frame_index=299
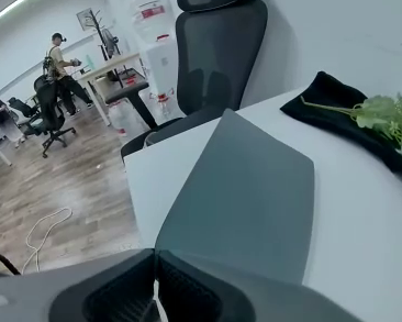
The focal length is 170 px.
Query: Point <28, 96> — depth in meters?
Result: about 3.12 m
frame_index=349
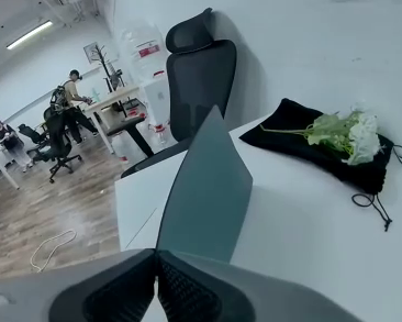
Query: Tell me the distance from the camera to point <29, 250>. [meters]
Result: about 0.98 m
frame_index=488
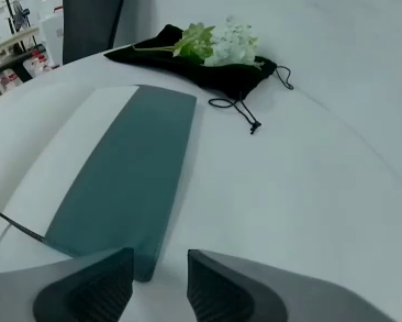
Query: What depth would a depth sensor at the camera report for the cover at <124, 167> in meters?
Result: about 0.14 m
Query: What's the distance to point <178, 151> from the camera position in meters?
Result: about 0.17 m
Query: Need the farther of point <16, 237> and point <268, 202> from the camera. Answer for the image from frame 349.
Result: point <16, 237>
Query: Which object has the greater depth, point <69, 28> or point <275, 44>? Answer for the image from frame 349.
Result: point <69, 28>
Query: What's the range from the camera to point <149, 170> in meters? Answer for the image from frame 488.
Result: about 0.14 m
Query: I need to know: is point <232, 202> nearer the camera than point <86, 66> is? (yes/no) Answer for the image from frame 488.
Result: yes
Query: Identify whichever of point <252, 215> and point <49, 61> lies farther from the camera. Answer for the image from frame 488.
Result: point <49, 61>
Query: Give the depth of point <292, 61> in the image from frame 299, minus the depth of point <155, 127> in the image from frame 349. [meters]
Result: -0.82 m
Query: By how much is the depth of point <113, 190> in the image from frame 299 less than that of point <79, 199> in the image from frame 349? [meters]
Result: 0.29 m
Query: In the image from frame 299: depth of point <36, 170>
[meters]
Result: about 1.64 m
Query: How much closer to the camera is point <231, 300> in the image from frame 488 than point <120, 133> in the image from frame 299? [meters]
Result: 1.45 m
